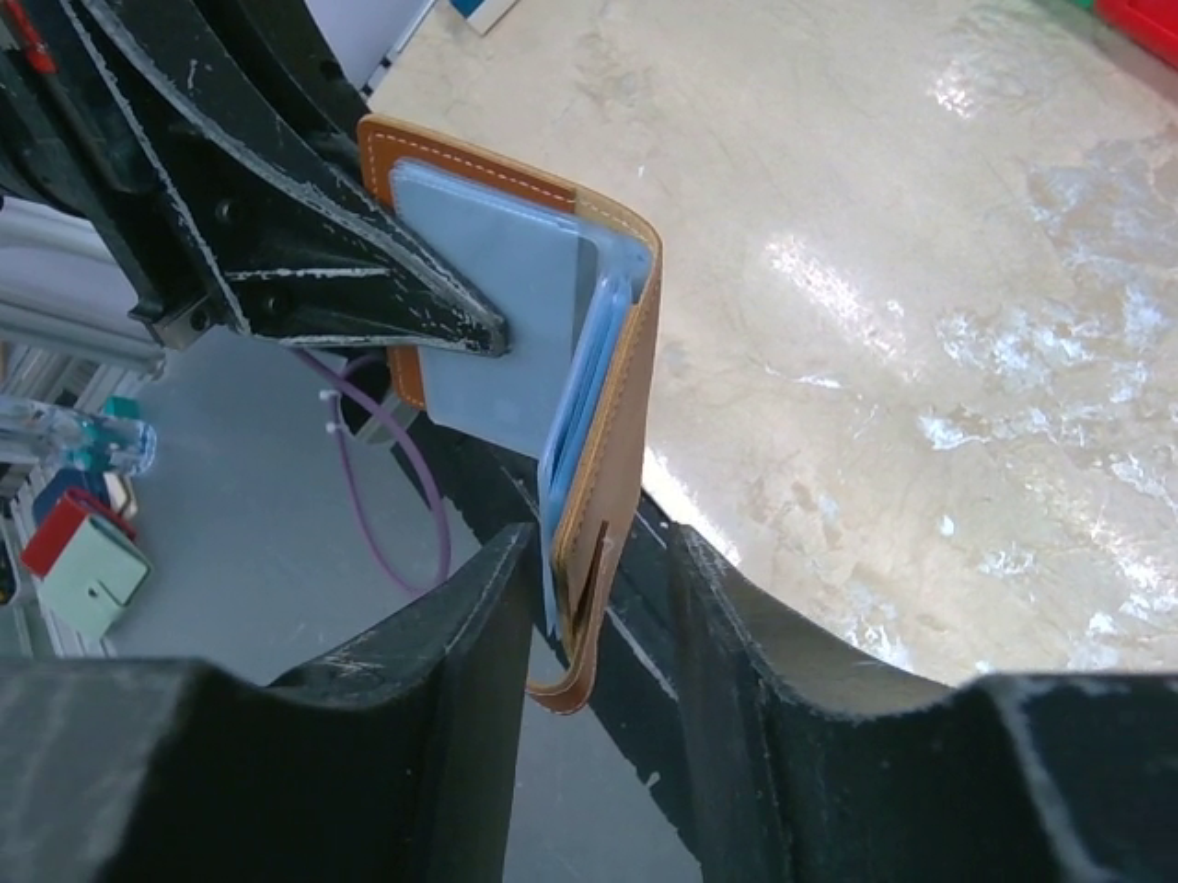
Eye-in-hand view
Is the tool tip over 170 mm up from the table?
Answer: yes
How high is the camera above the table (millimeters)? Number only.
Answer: 400
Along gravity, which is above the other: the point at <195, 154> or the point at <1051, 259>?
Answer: point at <195, 154>
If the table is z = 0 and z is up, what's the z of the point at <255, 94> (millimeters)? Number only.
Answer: 305
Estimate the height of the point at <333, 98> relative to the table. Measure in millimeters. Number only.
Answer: 286
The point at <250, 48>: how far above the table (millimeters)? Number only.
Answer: 305
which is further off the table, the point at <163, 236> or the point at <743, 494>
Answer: point at <163, 236>
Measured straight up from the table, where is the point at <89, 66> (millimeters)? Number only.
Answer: 328
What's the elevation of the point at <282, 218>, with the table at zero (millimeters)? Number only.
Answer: 282
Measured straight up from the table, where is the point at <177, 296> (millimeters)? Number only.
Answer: 289
